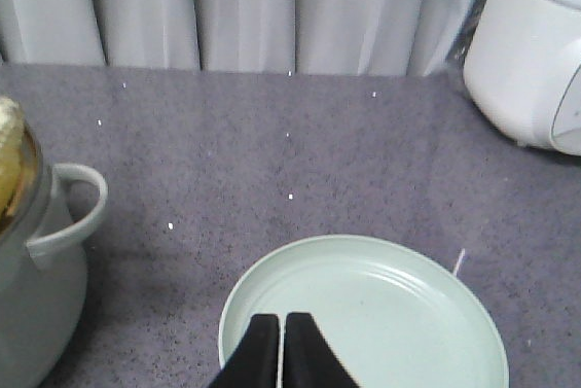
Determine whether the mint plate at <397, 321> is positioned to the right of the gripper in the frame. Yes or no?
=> yes
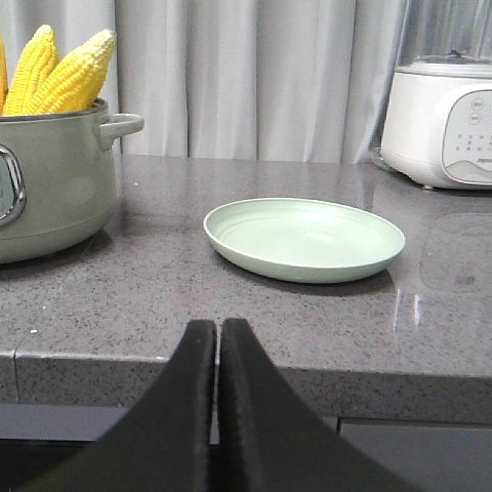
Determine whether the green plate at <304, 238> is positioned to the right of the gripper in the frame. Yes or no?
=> yes
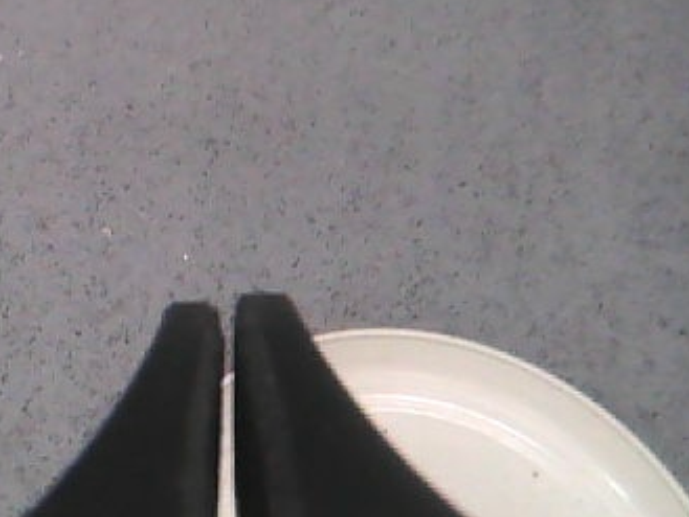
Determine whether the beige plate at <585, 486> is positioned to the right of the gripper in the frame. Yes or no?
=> yes
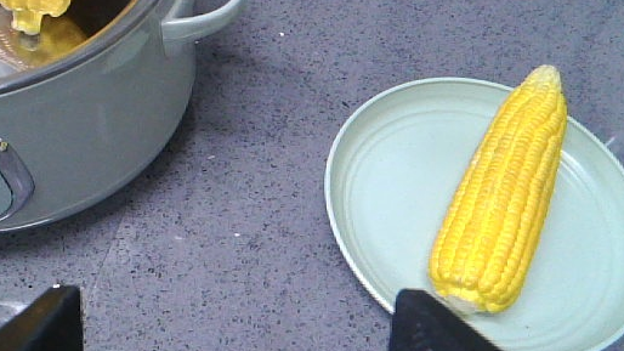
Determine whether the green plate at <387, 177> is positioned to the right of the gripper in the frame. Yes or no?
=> yes
